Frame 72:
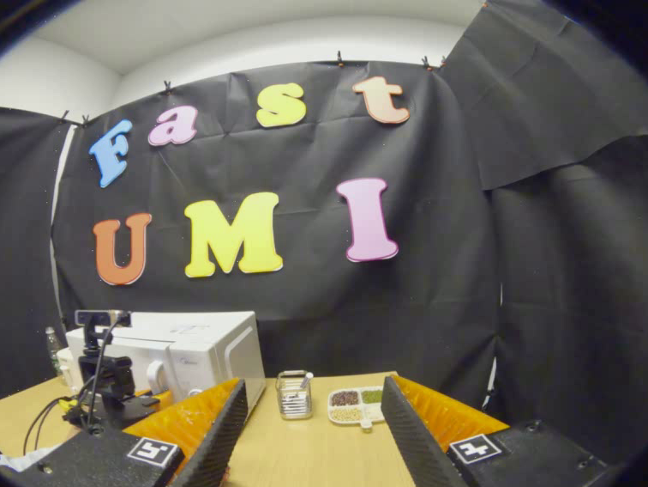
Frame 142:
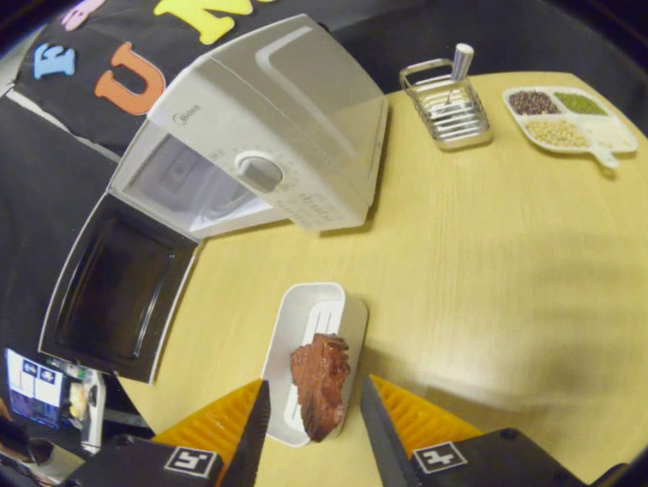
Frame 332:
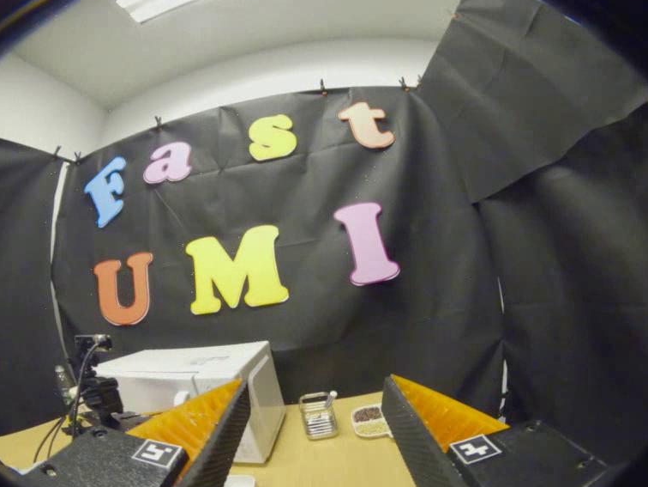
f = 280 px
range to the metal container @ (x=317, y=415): 0.53 metres
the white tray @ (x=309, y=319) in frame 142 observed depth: 0.25 metres
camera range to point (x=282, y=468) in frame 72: 0.31 metres
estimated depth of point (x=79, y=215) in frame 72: 0.80 metres
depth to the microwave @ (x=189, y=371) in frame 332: 0.42 metres
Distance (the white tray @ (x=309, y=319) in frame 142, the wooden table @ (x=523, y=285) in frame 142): 0.20 metres
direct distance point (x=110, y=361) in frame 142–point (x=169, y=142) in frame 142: 0.44 metres
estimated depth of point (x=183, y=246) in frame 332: 0.92 metres
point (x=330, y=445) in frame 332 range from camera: 0.43 metres
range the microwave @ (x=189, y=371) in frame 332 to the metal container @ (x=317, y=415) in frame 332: 0.33 metres
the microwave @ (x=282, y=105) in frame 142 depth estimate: 0.20 metres
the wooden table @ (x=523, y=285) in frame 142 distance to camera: 0.17 metres
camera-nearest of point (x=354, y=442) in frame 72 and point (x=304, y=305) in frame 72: point (x=354, y=442) in frame 72
